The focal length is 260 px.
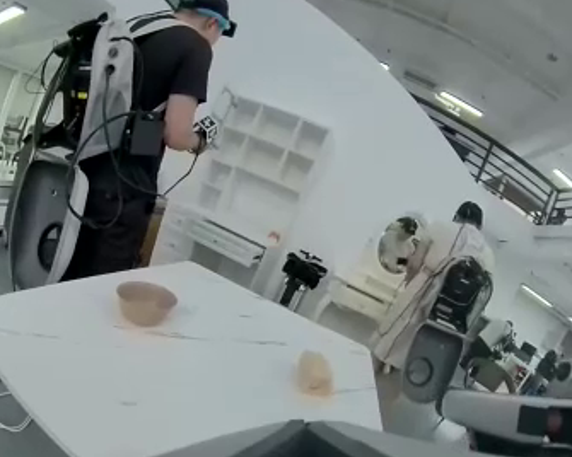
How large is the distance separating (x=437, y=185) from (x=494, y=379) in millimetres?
2122

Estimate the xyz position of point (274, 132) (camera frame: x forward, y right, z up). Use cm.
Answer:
(249.9, -11.7, 92.1)

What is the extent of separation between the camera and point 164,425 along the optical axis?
24.2cm

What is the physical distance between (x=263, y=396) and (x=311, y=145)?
2343mm

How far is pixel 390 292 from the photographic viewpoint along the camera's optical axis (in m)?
2.264

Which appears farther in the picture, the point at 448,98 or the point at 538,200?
the point at 448,98

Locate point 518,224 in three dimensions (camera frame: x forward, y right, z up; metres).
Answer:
(3.581, 3.978, 0.314)

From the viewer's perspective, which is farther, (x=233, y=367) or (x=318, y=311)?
(x=318, y=311)

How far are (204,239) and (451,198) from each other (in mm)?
2338

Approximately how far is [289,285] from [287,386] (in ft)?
5.797

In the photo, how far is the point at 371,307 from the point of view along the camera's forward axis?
184.8 cm

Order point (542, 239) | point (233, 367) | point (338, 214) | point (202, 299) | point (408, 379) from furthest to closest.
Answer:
point (542, 239) → point (338, 214) → point (408, 379) → point (202, 299) → point (233, 367)

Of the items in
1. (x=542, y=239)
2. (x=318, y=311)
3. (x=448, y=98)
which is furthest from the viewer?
(x=448, y=98)

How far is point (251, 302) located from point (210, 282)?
0.148 metres

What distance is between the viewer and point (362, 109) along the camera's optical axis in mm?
2459

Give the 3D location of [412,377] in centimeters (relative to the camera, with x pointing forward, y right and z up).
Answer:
(109.6, 66.9, -75.8)

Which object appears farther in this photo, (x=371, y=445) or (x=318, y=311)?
(x=318, y=311)

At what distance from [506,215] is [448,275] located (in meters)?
3.854

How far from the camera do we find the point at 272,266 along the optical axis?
244.9cm

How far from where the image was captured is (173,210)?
7.004ft

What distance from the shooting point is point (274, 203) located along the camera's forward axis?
2545mm

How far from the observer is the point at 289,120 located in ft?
8.065

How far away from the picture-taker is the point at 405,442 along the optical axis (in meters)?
0.059
